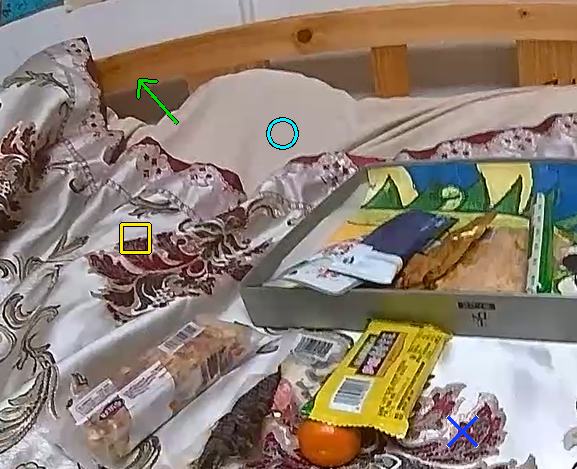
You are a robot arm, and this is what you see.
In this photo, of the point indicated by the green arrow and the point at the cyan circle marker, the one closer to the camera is the point at the cyan circle marker.
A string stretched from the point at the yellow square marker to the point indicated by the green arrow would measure 41.1 cm.
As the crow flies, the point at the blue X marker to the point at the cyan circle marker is 48.1 cm.
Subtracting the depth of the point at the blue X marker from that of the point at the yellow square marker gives 22.5 cm.
